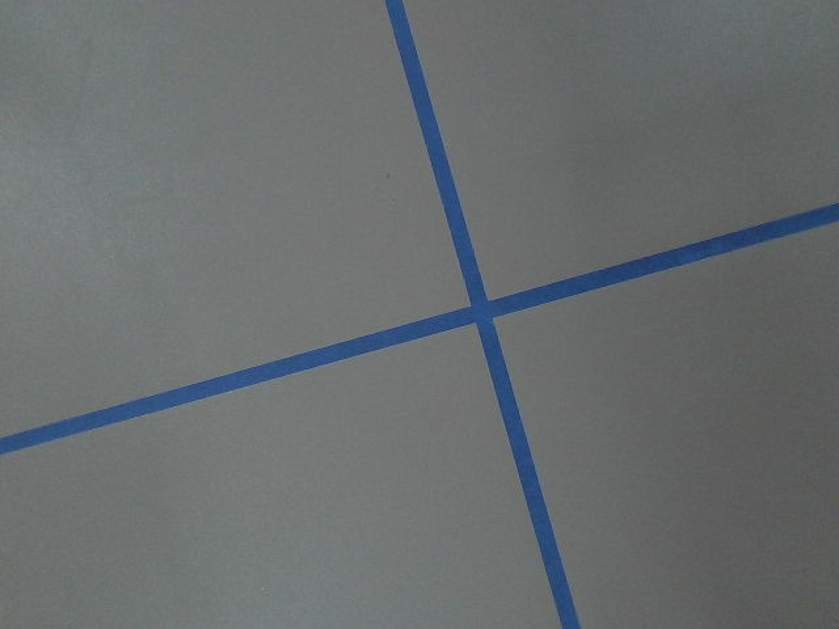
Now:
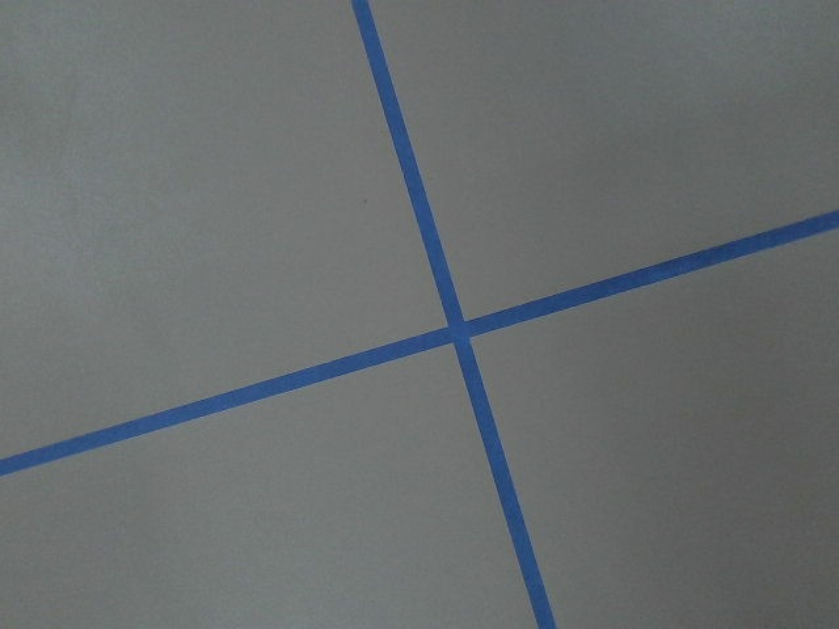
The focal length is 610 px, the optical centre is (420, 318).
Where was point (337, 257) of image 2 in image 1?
[357, 233]
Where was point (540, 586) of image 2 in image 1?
[562, 575]
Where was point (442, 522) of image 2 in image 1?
[461, 507]
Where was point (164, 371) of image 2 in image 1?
[177, 347]
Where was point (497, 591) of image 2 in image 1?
[517, 579]
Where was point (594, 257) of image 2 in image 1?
[624, 236]
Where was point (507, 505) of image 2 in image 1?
[529, 490]
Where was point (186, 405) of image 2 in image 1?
[200, 383]
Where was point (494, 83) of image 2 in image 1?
[523, 55]
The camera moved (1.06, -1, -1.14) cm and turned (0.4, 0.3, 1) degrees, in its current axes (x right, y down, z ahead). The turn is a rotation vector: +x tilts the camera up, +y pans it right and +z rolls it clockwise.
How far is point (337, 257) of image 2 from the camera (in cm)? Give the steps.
Match in image 1: (357, 233)
Lens distortion: small
Without the rotation = (357, 233) rotated by (-0.4, -0.3, -1) degrees = (352, 238)
Disparity in y = 238 - 257 = -19 px
Pixels from centre = 238 - 318 = -80 px
Depth = (focal length * move down - pixels from centre * move ahead) / disparity = (610 * (-1) - (-80) * (-1.14)) / (-19) = (-610 - 91.2) / (-19) = -701.2 / (-19) = 36.9 cm
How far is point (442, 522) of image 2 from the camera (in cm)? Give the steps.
Match in image 1: (461, 507)
Lens distortion: small
Without the rotation = (461, 507) rotated by (-0.4, -0.3, -1) degrees = (461, 511)
Disparity in x = 461 - 442 = 19 px
Pixels from centre = 461 - 420 = 41 px
Depth = (focal length * move right - pixels from centre * move ahead) / disparity = (610 * 1.06 - 41 * (-1.14)) / 19 = (646.6 - (-46.74)) / 19 = 693.34 / 19 = 36.5 cm
